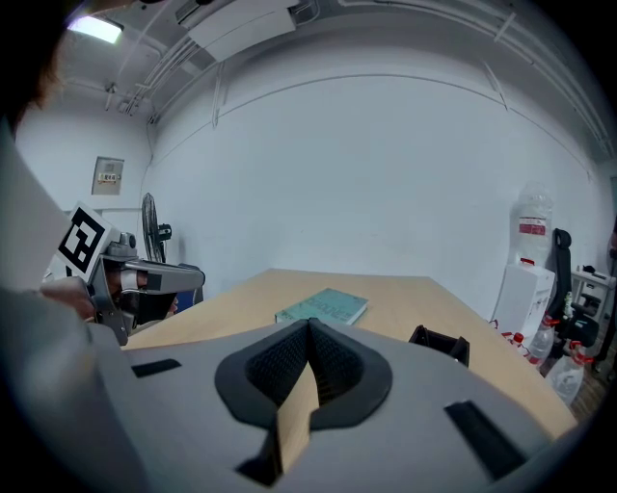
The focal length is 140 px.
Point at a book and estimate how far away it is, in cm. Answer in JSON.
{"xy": [324, 306], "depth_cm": 42.1}
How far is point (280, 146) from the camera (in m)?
0.849
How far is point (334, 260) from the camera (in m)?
0.847
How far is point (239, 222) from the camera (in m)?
0.999
